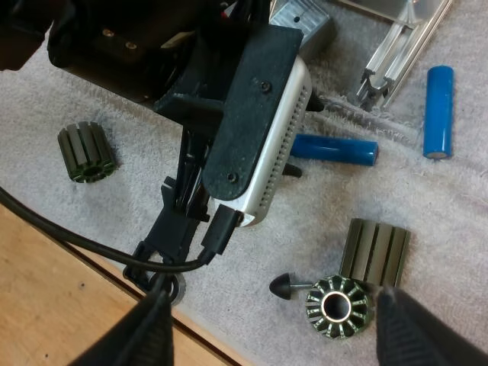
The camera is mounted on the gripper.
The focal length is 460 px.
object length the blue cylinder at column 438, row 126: 0.067 m
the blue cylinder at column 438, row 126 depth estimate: 0.321 m
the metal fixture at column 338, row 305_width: 0.039 m
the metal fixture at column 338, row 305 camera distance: 0.300 m
